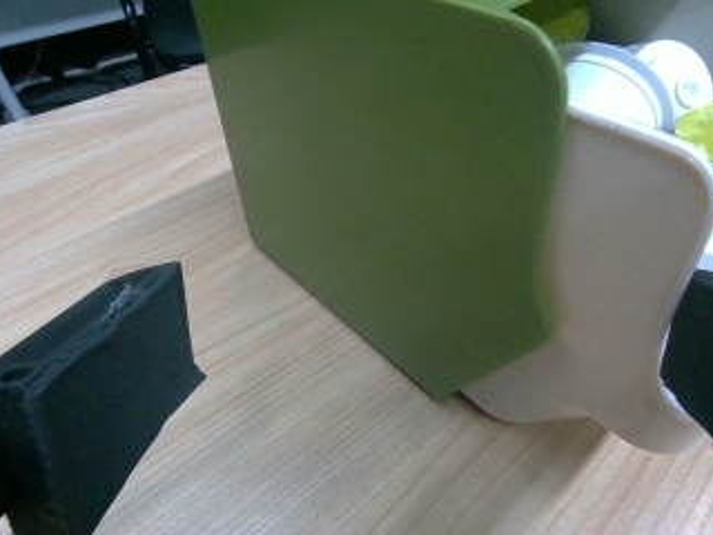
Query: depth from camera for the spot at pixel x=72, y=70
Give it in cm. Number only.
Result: 176.2
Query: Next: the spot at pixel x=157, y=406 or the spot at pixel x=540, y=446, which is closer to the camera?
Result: spot at pixel x=157, y=406
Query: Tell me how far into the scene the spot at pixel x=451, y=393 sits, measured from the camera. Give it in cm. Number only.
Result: 15.9
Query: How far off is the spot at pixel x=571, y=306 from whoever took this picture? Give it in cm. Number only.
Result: 9.7
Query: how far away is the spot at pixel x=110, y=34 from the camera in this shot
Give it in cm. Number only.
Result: 177.1
